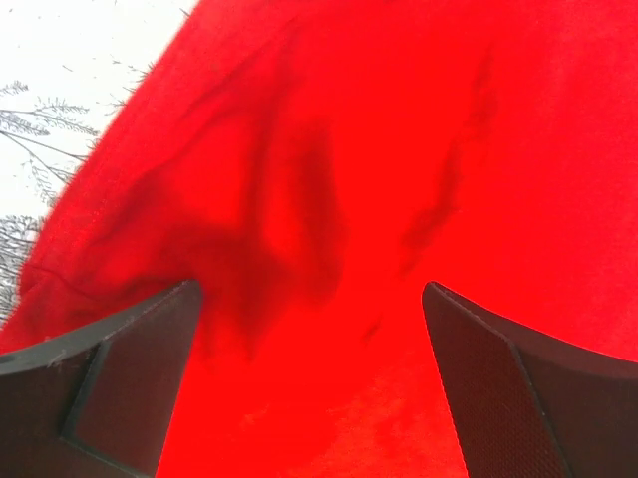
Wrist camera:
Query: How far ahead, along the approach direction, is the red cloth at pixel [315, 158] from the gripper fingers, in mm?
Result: 33 mm.
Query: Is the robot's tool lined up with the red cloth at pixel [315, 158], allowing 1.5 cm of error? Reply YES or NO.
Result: NO.
